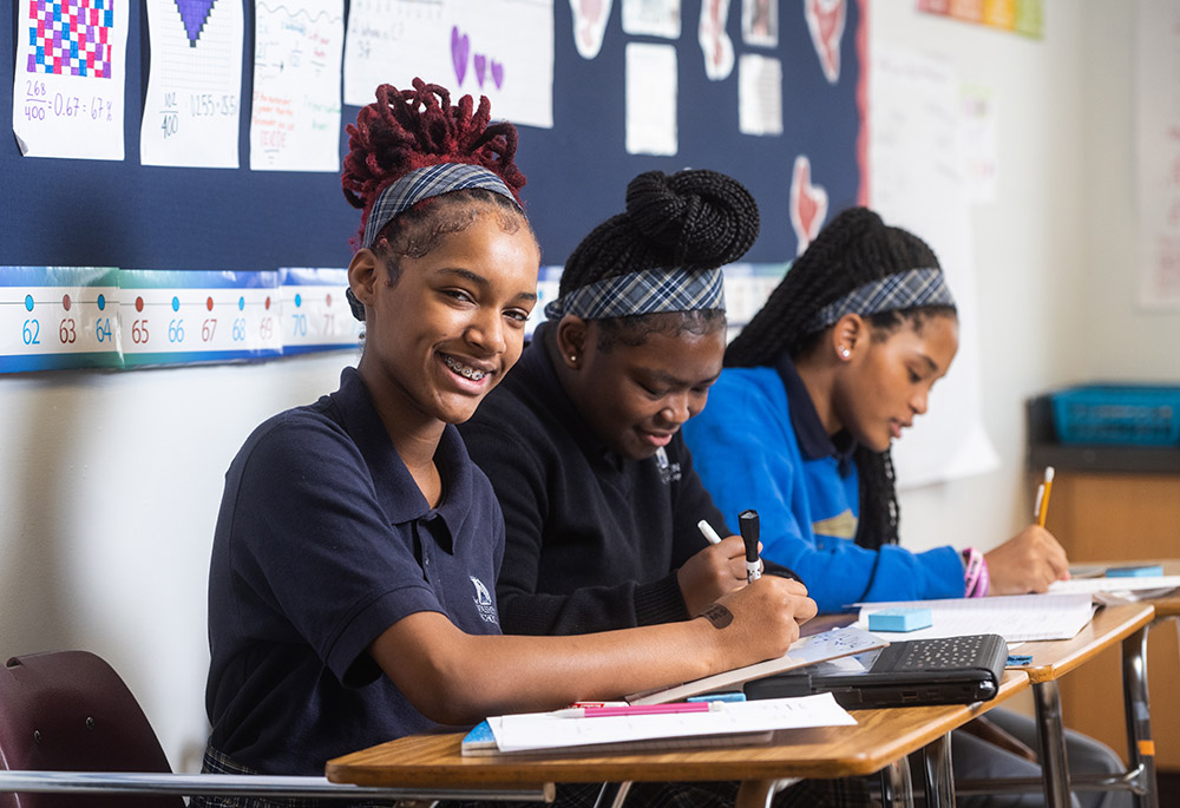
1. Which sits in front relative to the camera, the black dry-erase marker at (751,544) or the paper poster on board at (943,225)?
The black dry-erase marker
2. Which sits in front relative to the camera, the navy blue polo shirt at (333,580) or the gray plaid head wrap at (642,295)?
The navy blue polo shirt
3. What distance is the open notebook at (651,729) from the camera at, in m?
1.672 meters
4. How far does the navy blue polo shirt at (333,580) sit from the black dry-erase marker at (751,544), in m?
0.446 meters
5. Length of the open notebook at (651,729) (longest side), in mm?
298 millimeters
